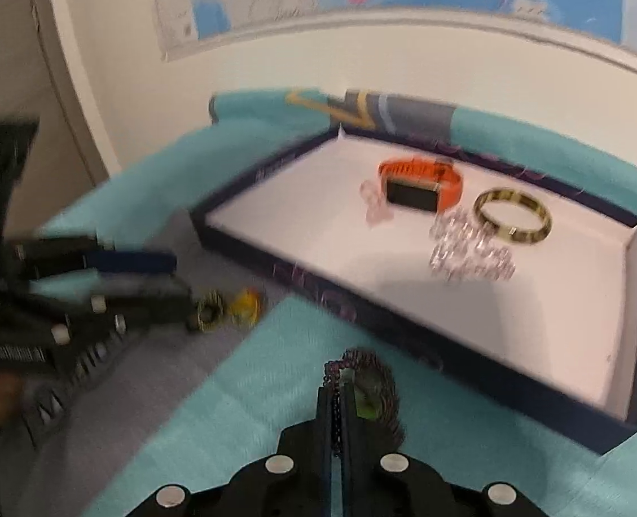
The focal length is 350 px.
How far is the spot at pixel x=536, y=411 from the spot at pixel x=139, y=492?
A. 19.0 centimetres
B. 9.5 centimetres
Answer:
A
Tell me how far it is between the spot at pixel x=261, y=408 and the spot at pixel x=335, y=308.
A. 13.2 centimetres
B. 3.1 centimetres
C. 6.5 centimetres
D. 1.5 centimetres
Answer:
C
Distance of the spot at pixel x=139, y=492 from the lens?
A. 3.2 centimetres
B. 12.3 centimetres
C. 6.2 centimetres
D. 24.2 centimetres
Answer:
B
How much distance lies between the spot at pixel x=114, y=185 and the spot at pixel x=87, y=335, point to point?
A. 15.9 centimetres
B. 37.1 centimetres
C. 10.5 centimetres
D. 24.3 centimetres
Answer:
B
